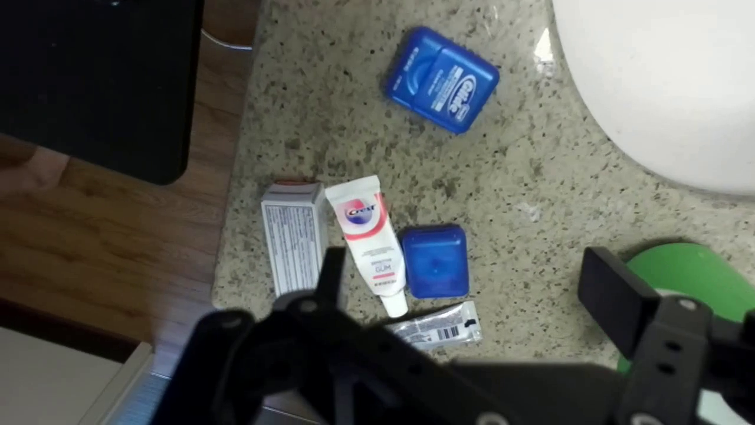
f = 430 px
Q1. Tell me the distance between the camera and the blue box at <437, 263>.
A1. 284 mm.

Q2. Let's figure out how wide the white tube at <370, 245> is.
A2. 33 mm.

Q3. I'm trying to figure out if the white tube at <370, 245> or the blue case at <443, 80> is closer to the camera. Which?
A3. The blue case.

